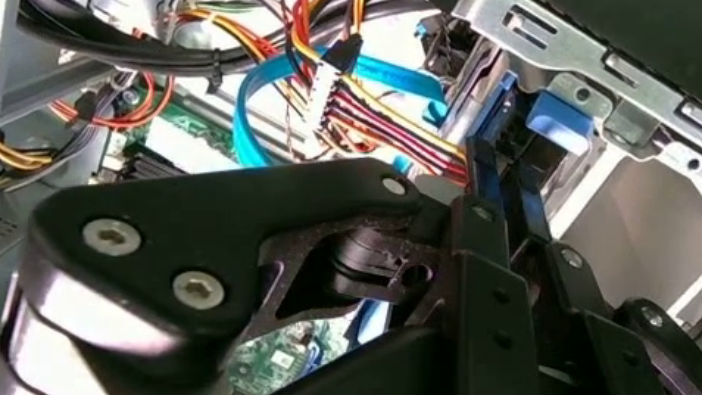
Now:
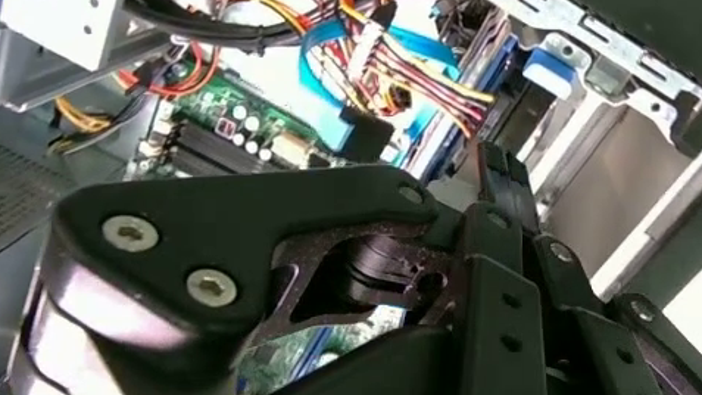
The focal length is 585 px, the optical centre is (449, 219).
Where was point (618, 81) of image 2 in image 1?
[644, 129]
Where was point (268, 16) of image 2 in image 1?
[225, 39]
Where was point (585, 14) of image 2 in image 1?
[606, 50]
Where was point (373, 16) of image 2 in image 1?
[331, 52]
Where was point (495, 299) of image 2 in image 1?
on the gripper
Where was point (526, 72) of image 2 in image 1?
[530, 124]
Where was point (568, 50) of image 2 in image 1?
[583, 94]
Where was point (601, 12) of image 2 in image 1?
[626, 48]
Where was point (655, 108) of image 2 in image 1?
[693, 165]
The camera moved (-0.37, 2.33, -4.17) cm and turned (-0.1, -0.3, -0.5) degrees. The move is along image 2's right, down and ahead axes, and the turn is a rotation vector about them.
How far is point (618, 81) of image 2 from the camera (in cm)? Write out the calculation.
Match in image 1: (644, 129)
Lens distortion: small
With the camera's turn undone = (644, 129) rotated by (0.1, 0.3, 0.5) degrees = (648, 130)
Shift in y = 130 − 81 = 49 px
Pixels from centre = 130 − 219 = -89 px
Depth = (focal length × move down − pixels from centre × move ahead) ÷ shift = (585 × 2.33 − (-89) × (-4.17)) ÷ 49 = (1363.05 − 371.13) ÷ 49 = 991.92 ÷ 49 = 20.2 cm
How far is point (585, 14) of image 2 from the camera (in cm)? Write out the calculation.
Match in image 1: (606, 50)
Lens distortion: small
With the camera's turn undone = (606, 50) rotated by (0.1, 0.3, 0.5) degrees = (611, 50)
Shift in y = 50 − 14 = 36 px
Pixels from centre = 50 − 219 = -169 px
Depth = (focal length × move down − pixels from centre × move ahead) ÷ shift = (585 × 2.33 − (-169) × (-4.17)) ÷ 36 = (1363.05 − 704.73) ÷ 36 = 658.32 ÷ 36 = 18.3 cm
